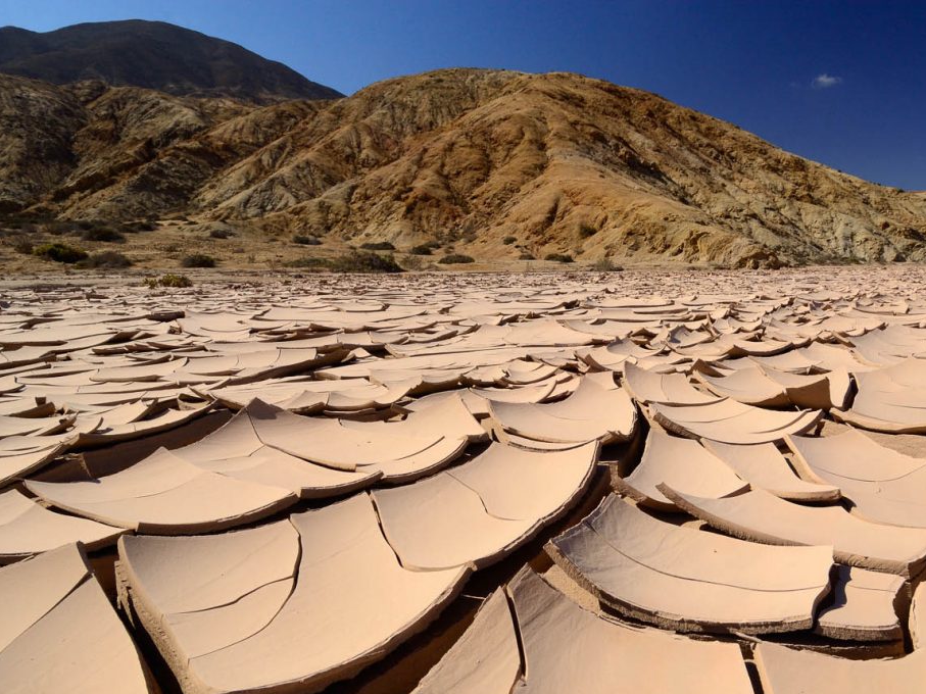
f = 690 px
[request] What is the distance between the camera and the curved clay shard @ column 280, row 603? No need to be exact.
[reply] Around 52 centimeters.
